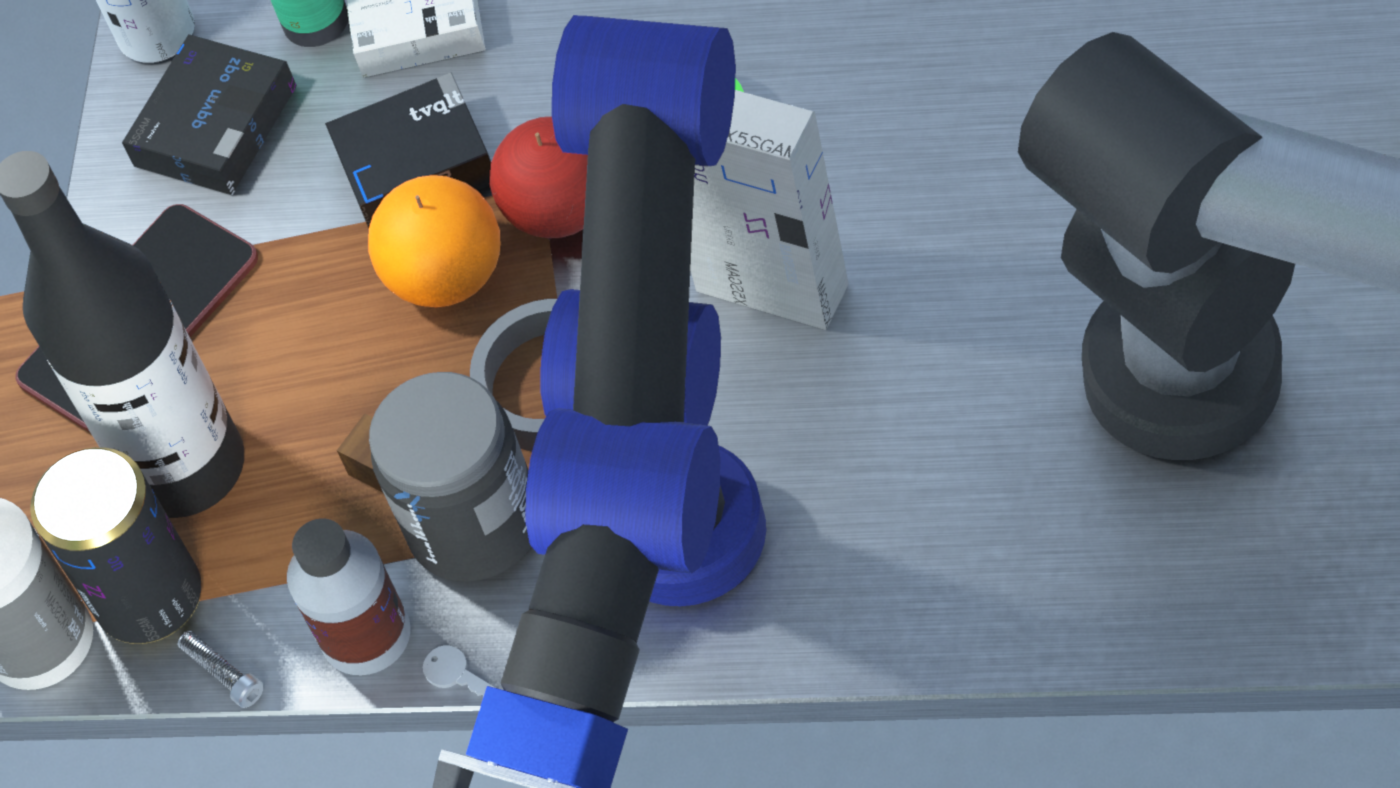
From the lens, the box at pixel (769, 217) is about 1.8 metres away.
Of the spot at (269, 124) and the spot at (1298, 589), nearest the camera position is the spot at (1298, 589).
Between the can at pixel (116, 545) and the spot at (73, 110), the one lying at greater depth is the spot at (73, 110).
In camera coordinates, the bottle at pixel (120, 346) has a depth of 1.8 metres.
